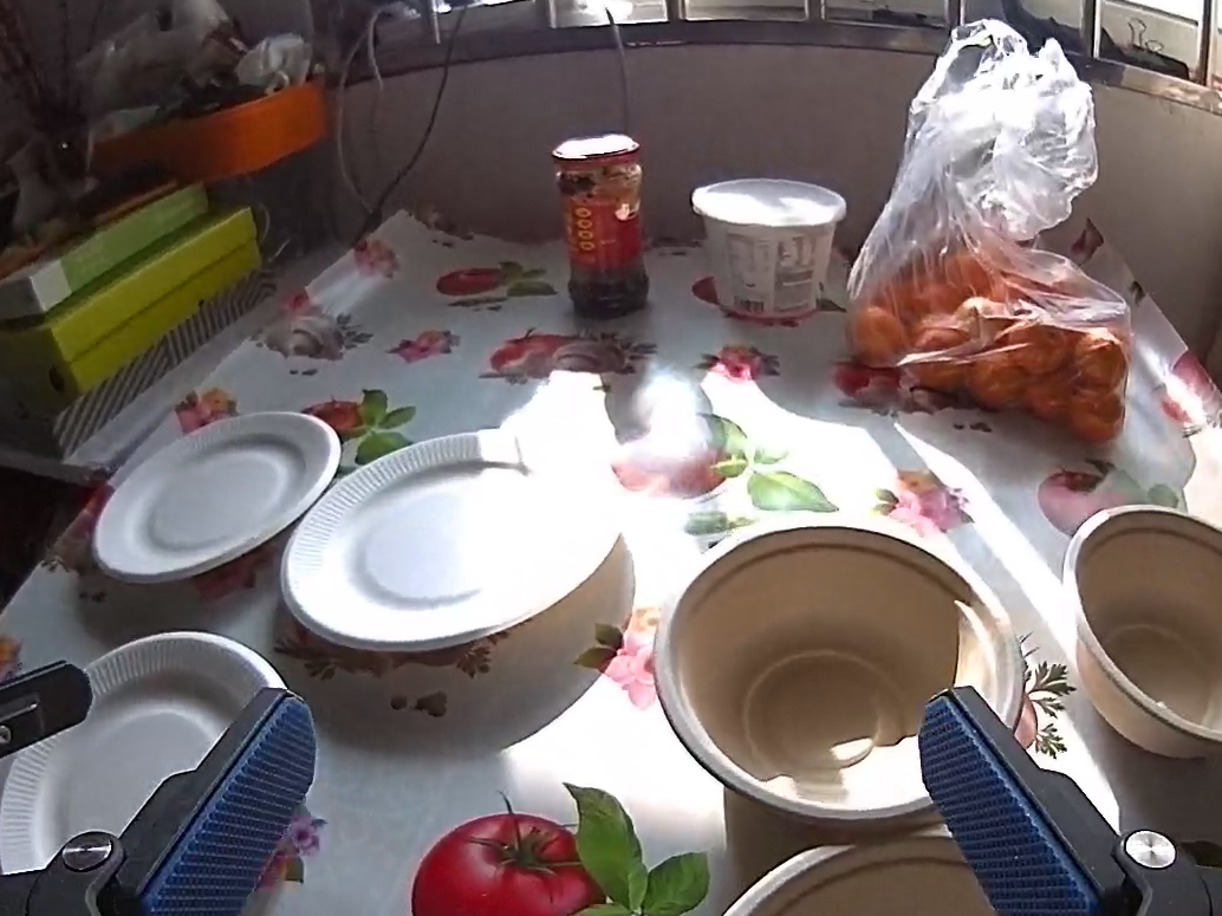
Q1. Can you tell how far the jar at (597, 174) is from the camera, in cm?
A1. 50.1 cm

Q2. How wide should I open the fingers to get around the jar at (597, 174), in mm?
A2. 59 mm

